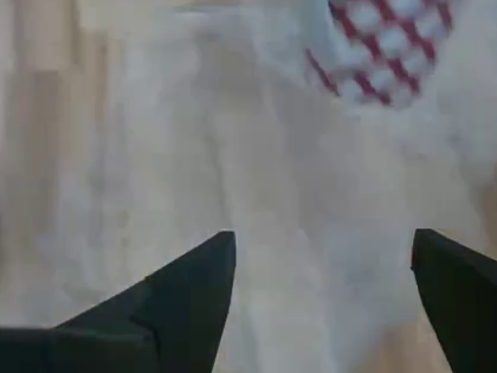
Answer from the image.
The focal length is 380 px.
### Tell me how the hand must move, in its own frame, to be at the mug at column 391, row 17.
38 millimeters right / 63 millimeters up / 97 millimeters forward

